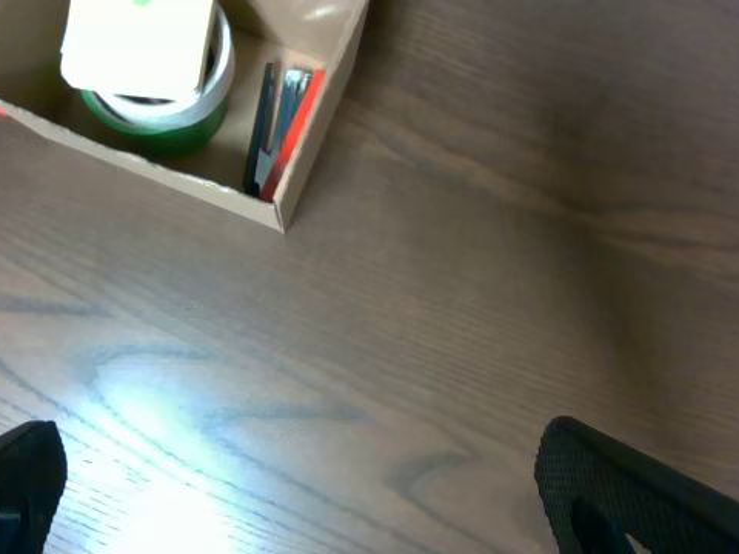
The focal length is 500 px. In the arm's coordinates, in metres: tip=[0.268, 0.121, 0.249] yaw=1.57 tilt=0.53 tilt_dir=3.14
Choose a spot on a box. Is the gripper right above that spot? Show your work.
Box: at (290, 31)
Going straight down, the gripper lands at: (298, 363)
Offset right in the picture ≈ -0.007 m
Offset up in the picture ≈ 0.231 m
Picture right, in the arm's axes = (cos(yaw), sin(yaw)) = (cos(1.57), sin(1.57)) = (0.001, 1.000)
Picture up, in the arm's axes = (-sin(yaw), cos(yaw)) = (-1.000, 0.001)
Move = offset right × picture right + offset up × picture up = -0.007 × (0.001, 1.000) + 0.231 × (-1.000, 0.001) = (-0.231, -0.007) m
New position = tip + move = (0.268, 0.121) + (-0.231, -0.007) = (0.037, 0.114) m
Length of the move = √((-0.231)² + (-0.007)²) = 0.231 m
Lined up (within 0.02 m)? 0.231 ≥ 0.02, so no
